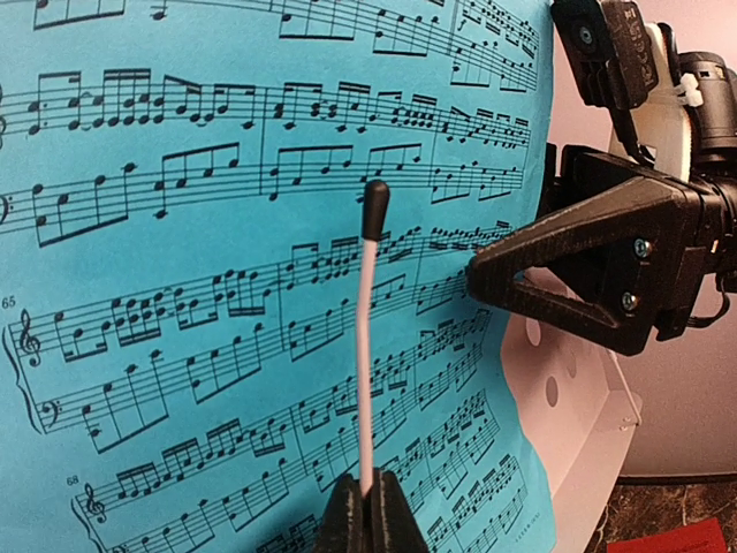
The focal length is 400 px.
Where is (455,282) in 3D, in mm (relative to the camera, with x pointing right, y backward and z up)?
(35, -140, -2)

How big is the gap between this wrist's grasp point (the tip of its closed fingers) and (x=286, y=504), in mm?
27

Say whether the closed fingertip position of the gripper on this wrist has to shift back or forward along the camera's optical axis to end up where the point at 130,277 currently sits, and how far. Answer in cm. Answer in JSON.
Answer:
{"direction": "back", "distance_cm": 2.2}

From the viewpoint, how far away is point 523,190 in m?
0.151

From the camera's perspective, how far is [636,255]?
0.380 ft

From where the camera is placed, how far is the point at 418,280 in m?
0.127

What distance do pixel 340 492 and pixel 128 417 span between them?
0.048m

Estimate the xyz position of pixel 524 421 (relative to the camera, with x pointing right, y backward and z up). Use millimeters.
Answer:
(91, -195, -78)

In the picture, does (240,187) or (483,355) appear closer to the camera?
(240,187)

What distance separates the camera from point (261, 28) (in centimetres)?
7.1

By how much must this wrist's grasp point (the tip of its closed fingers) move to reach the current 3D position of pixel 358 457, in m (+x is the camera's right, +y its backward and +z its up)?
(-0.002, -0.033, -0.007)

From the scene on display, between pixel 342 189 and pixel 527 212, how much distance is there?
3.91 inches

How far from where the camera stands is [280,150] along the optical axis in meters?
0.084

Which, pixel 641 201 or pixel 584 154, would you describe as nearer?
pixel 641 201

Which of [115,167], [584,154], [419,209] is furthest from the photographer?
[584,154]

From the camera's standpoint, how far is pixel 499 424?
17.2 cm

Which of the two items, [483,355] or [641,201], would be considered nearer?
[641,201]

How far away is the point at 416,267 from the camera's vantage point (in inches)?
4.89

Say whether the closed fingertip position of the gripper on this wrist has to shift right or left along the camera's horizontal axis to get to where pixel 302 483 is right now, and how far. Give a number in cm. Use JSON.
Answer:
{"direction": "left", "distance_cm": 1.9}

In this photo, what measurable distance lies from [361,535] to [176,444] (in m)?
0.045

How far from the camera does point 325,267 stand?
0.102 metres

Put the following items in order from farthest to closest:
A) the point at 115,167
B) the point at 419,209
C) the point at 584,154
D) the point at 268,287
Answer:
the point at 584,154 > the point at 419,209 > the point at 268,287 > the point at 115,167

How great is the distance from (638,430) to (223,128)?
0.900 meters

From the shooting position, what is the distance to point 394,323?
0.409ft

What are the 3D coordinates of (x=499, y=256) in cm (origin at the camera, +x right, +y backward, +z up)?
(4.6, -12.4, 0.7)

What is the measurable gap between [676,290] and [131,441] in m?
0.181

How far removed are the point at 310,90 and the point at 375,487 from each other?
9.1 centimetres
